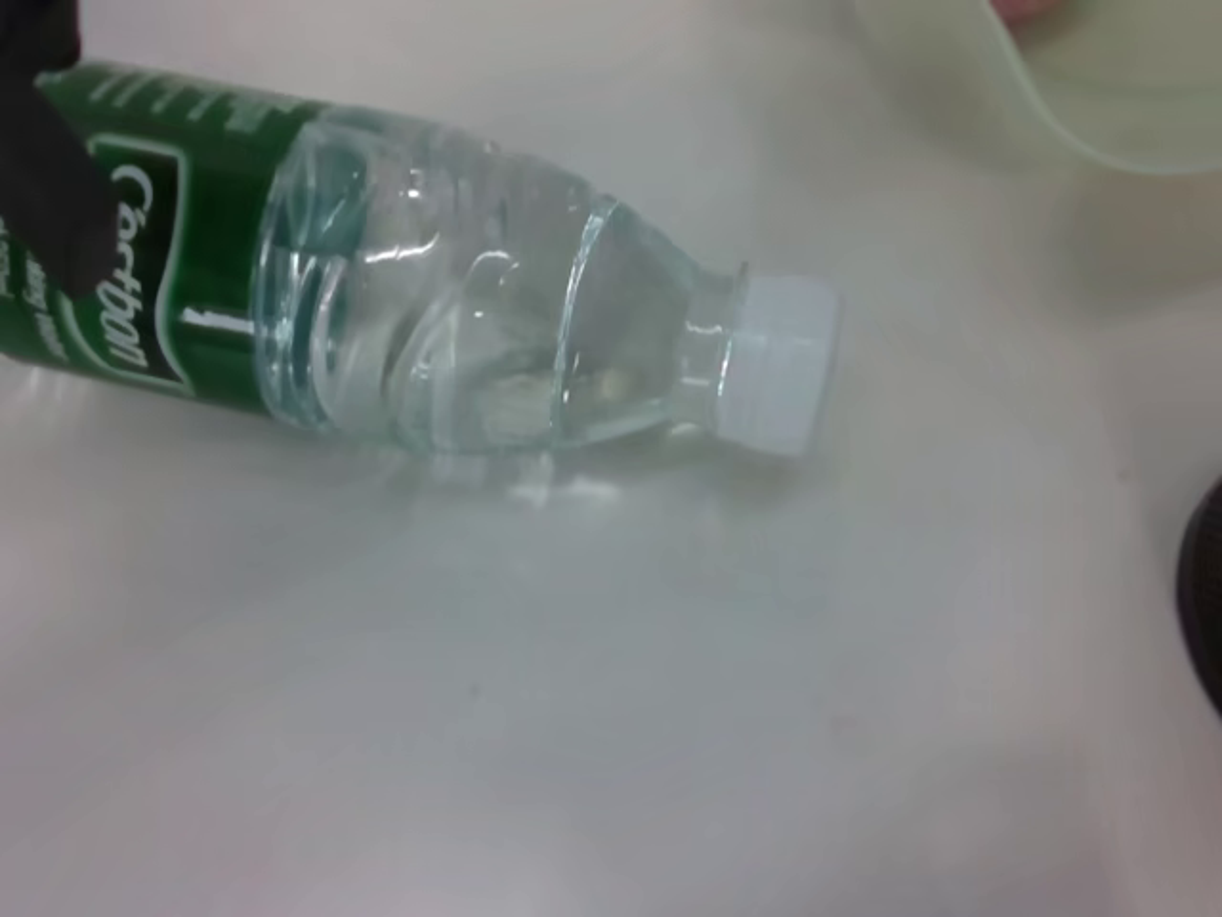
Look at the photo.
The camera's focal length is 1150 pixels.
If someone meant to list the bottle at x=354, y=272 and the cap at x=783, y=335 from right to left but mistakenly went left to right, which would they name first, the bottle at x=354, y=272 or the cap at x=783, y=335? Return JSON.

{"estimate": "the bottle"}

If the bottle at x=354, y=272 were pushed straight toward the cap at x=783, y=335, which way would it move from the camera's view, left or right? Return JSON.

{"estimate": "right"}

